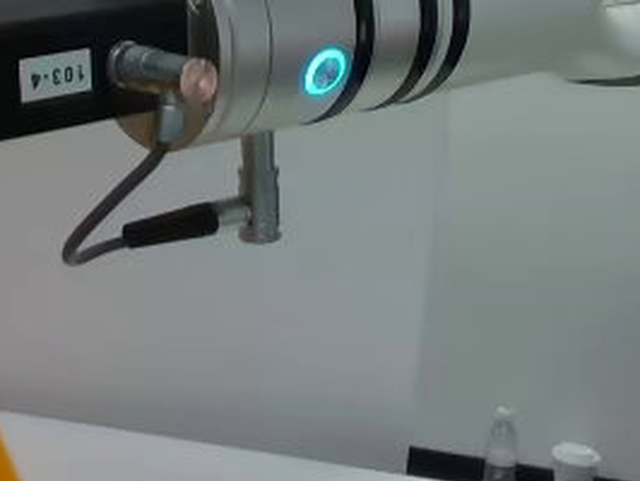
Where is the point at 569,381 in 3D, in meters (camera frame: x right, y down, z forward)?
(0.479, 0.270, 2.870)

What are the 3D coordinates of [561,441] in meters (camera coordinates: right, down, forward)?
(0.468, 0.388, 2.898)

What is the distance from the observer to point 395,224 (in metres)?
0.790

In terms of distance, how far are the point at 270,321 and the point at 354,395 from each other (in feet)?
0.202

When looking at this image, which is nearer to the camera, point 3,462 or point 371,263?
point 3,462

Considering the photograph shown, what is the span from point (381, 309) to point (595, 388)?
214.0 centimetres

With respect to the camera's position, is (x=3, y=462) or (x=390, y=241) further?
(x=390, y=241)

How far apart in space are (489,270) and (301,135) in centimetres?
208.8

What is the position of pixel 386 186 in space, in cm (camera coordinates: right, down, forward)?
(3.6, -2.9, 78.6)

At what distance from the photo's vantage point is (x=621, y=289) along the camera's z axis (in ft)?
9.244

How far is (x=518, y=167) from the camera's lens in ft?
9.150

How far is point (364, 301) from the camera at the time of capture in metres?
0.800

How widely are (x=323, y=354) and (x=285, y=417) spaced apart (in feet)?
0.138

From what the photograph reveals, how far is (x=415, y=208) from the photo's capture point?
78.7 cm

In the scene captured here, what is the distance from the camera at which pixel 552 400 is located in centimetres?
288.3

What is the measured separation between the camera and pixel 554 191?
2791mm

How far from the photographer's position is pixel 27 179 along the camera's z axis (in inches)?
31.65

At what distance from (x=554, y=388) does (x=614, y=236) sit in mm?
321

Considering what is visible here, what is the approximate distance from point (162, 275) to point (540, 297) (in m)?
2.098

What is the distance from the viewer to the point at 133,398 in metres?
0.823
